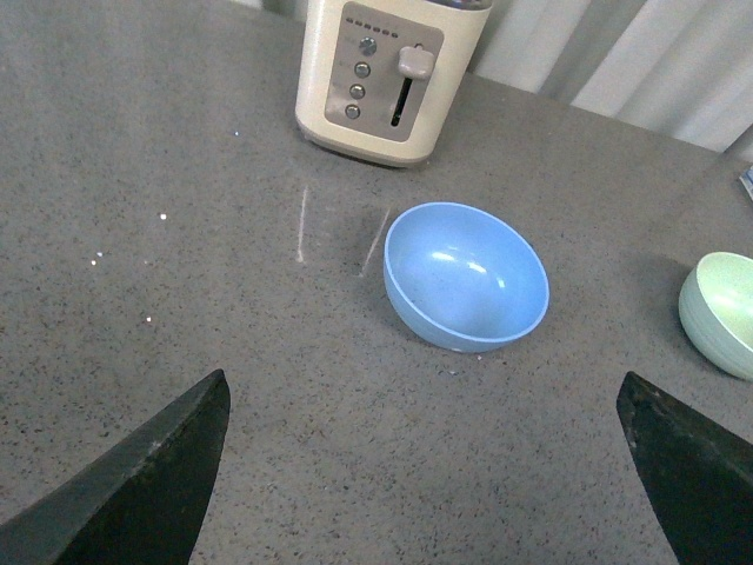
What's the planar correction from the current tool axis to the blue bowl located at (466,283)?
right: 7.2 cm, down: 13.6 cm
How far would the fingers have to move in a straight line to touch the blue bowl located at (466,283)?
approx. 32.9 cm
